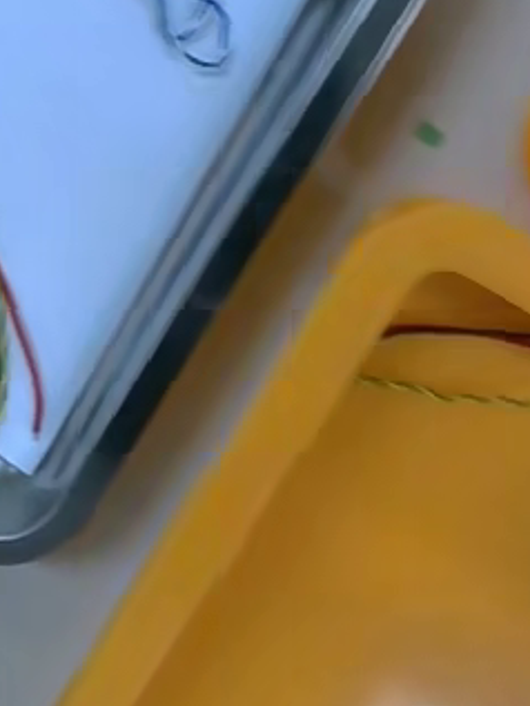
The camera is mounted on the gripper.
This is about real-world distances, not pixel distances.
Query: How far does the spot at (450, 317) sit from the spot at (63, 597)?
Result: 0.164 m
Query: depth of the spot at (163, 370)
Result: 0.246 m
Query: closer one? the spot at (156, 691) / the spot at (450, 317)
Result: The spot at (450, 317)
